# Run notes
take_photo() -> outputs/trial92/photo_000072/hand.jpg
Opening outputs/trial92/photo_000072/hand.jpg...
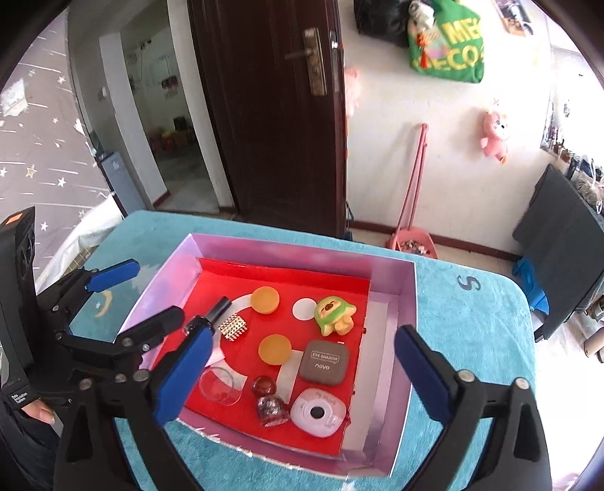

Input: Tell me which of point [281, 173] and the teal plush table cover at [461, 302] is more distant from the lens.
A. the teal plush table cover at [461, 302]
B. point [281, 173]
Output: B. point [281, 173]
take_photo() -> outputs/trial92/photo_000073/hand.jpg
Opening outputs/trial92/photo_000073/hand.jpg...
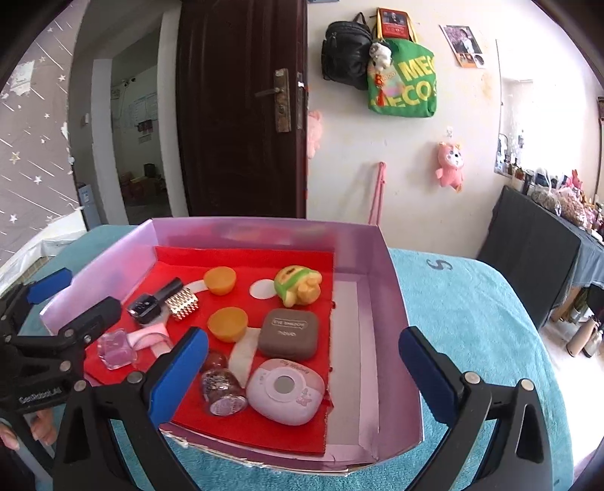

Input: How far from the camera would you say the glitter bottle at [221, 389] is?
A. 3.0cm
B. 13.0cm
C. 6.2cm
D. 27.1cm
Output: B. 13.0cm
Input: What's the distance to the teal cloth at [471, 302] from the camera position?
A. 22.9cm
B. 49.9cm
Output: A. 22.9cm
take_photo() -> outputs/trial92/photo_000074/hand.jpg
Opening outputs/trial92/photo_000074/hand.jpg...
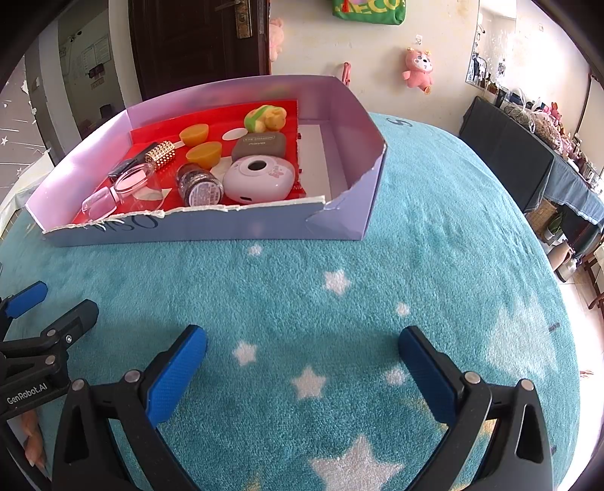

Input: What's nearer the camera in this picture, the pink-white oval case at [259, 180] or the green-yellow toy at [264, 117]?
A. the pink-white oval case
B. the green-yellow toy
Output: A. the pink-white oval case
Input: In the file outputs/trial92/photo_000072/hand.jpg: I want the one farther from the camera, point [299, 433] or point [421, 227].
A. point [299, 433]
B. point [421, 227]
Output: B. point [421, 227]
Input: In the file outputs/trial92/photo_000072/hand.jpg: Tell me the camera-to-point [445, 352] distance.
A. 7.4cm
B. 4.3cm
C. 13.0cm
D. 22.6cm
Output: D. 22.6cm
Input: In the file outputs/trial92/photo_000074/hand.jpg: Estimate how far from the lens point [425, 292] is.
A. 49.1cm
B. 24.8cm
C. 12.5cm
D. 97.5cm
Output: C. 12.5cm
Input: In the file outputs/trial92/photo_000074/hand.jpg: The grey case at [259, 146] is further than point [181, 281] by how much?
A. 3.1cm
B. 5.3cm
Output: B. 5.3cm
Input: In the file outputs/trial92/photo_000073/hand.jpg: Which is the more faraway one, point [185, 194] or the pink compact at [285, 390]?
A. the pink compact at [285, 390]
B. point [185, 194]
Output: B. point [185, 194]
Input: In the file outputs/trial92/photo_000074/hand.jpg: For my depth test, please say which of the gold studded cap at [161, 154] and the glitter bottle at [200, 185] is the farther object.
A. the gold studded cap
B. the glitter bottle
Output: A. the gold studded cap
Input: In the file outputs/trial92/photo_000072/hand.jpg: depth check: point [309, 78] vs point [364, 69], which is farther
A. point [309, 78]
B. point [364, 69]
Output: B. point [364, 69]
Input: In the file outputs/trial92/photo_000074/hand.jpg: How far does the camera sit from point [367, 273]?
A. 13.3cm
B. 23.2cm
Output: A. 13.3cm
